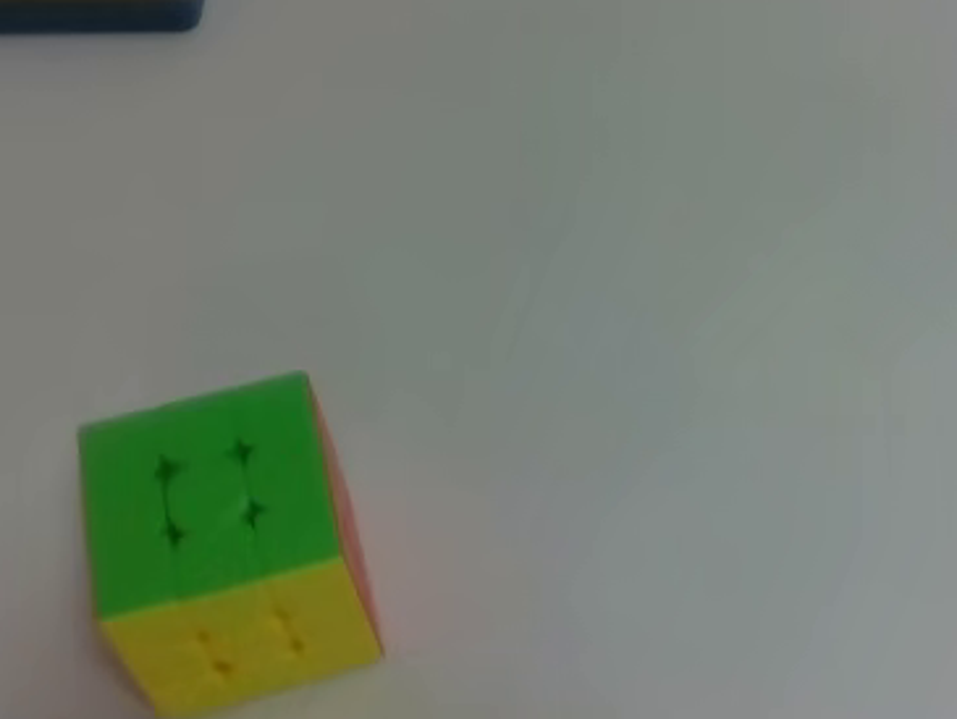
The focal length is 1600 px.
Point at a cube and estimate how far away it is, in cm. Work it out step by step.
Location: (224, 549)
Opposite edges: (183, 400), (257, 695)
Apparent size = √((257 − 183)² + (695 − 400)²) = 304 px
Real size ≈ 7.2 cm
Distance = focal length × real size ÷ apparent size = 1600 × 7.2 ÷ 304 = 37.9 cm
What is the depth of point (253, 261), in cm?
47.6
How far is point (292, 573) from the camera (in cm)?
34.7
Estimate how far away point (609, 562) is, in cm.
41.3
